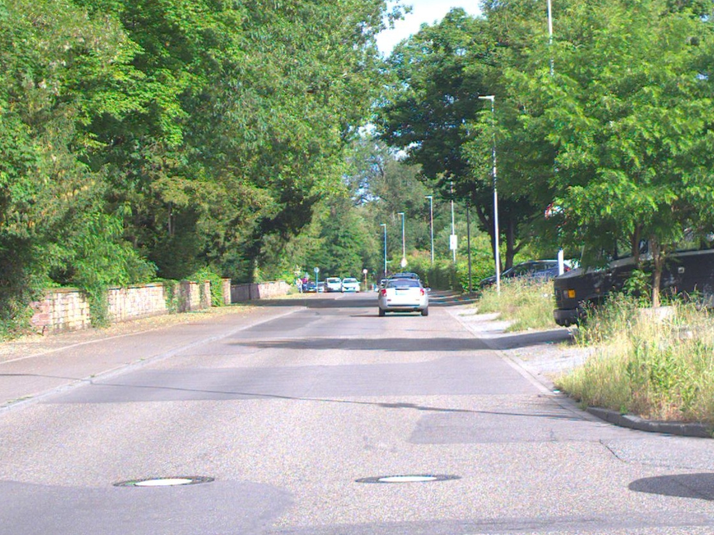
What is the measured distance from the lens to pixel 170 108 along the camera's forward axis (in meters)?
56.7

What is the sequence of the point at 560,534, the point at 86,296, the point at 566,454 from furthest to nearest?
the point at 86,296
the point at 566,454
the point at 560,534

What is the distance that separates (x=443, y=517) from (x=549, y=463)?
4.36m

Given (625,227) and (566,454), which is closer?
(566,454)

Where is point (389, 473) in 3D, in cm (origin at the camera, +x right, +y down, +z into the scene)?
(25, 157, 1694)

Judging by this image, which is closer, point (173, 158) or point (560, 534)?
point (560, 534)

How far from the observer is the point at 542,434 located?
66.8 feet

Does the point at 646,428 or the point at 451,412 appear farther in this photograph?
the point at 451,412

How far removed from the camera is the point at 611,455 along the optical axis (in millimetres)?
18139

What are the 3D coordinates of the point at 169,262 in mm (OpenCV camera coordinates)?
(-6718, -189, 79062)

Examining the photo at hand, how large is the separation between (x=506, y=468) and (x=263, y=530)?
4.58 metres

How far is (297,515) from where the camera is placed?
13.8 metres

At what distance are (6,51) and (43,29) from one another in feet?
4.78

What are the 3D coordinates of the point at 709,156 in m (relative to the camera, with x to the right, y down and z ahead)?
(6.05, -1.90, 37.99)

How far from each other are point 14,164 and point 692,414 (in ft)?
79.6

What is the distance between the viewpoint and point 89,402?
26798 mm

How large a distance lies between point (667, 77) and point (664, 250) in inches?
191

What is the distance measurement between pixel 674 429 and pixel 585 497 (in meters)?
6.26

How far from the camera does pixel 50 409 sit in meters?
25.7

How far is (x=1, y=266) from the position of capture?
4939cm

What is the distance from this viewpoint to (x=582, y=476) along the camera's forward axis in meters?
15.9

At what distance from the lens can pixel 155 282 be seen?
251 feet

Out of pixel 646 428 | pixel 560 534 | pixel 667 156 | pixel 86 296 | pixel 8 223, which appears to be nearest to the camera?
pixel 560 534
